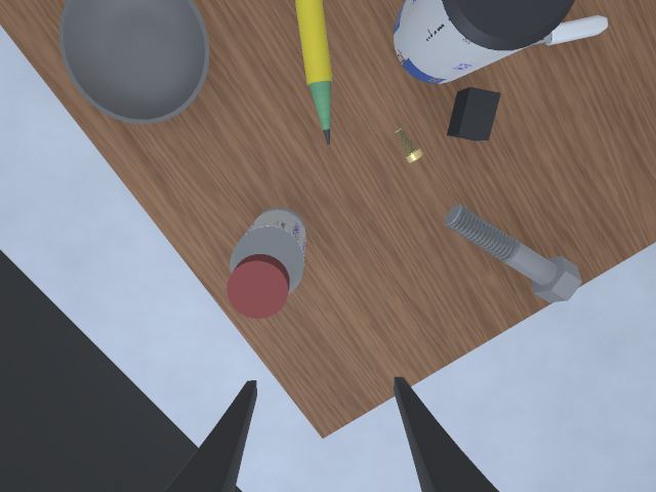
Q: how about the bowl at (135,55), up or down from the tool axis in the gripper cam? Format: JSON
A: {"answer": "up"}
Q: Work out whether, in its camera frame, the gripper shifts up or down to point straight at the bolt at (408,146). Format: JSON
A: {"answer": "up"}
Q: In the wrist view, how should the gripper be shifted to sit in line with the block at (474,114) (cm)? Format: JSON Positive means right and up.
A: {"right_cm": 10.5, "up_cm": 11.3}
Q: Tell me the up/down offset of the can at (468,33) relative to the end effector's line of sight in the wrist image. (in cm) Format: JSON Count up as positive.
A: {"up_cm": 14.2}
